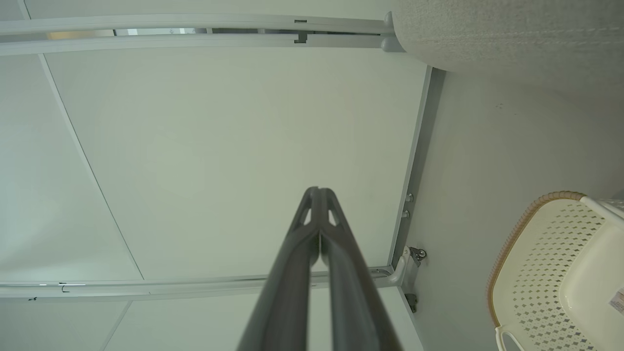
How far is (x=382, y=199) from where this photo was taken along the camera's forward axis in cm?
97.7

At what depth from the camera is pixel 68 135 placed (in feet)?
2.55

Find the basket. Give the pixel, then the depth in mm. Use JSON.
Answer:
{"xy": [550, 263], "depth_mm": 392}

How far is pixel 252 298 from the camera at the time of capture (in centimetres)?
100.1

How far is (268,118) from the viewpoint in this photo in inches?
31.46

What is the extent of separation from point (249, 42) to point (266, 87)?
135 mm

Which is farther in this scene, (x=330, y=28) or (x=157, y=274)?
(x=157, y=274)

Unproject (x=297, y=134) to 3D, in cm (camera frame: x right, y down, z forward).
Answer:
(-4.8, -14.4, 83.1)

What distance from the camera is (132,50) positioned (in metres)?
0.68

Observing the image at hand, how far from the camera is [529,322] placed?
0.40m

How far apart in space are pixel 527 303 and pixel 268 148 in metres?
0.77

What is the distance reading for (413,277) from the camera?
1029 millimetres

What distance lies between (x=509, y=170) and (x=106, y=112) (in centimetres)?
117.1

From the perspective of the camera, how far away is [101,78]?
2.319 ft

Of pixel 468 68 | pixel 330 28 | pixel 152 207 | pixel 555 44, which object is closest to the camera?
pixel 555 44

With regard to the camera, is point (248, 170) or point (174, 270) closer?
point (248, 170)

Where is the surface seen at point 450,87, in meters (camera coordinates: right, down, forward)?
(0.445, -0.283, 0.755)

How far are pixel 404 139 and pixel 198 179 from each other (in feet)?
2.53
